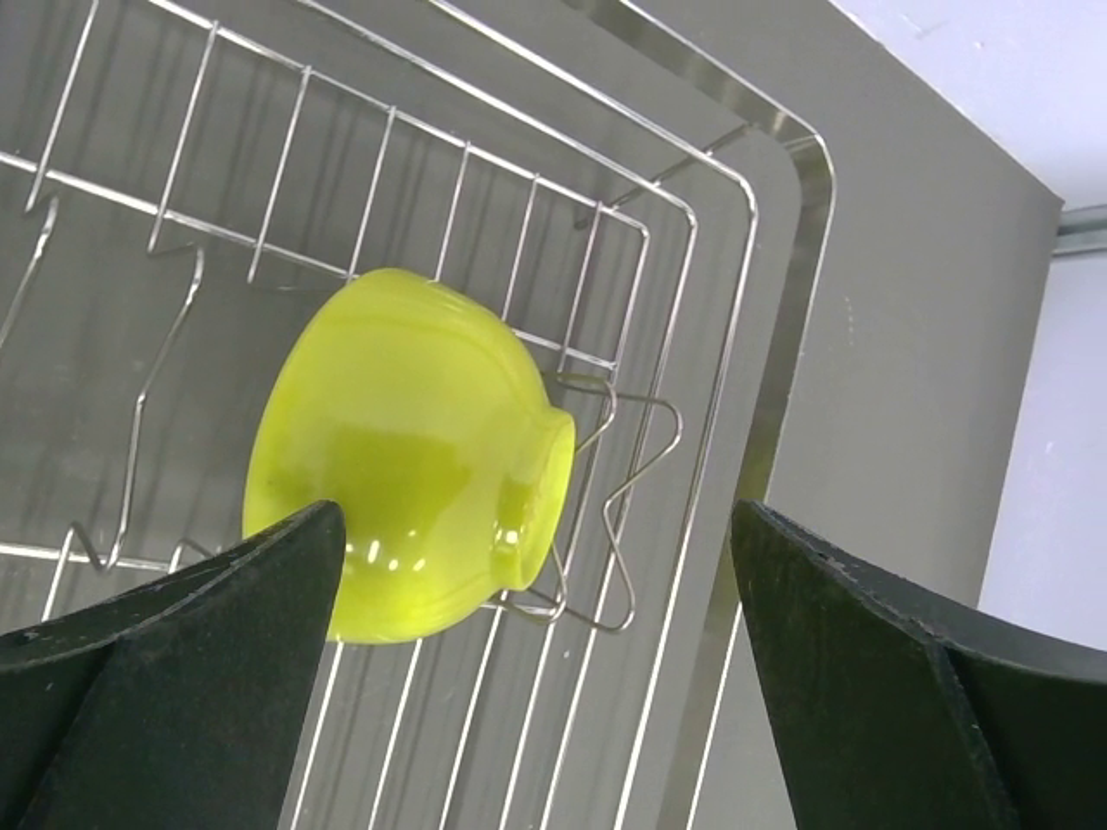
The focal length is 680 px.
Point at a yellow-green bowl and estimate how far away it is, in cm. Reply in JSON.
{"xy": [409, 415], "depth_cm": 16.6}
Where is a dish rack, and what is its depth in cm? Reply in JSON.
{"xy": [213, 163], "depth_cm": 23.3}
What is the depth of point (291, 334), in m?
0.25
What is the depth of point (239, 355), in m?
0.24
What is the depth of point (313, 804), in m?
0.26
